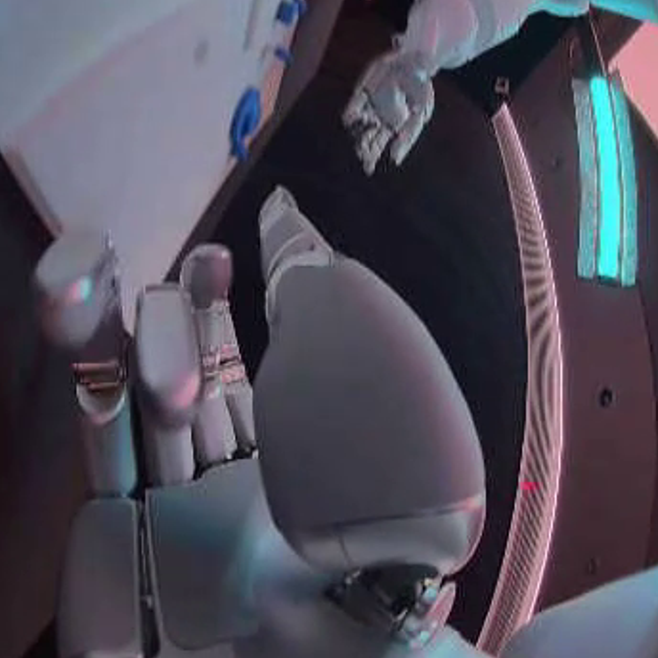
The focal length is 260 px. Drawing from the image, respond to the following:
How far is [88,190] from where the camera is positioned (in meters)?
0.084

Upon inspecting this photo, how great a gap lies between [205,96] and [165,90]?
0.200 ft

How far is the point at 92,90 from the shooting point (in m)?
0.057

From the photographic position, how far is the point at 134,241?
0.156m

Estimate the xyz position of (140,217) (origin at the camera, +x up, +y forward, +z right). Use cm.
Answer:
(6.7, 14.9, -13.8)

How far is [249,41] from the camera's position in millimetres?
170

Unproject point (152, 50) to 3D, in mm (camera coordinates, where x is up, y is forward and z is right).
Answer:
(114, 77, -84)

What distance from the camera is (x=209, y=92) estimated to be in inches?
6.18

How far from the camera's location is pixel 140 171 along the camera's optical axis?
122 mm

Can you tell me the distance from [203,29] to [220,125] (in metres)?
0.117

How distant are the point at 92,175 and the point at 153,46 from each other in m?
0.063

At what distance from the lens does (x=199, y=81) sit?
135 millimetres

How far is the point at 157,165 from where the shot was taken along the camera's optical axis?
13.9 centimetres

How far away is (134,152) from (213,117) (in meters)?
0.113

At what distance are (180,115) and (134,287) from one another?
13.5cm

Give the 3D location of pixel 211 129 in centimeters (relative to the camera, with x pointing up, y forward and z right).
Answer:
(15.4, 19.8, -10.7)

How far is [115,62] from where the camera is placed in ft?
0.200
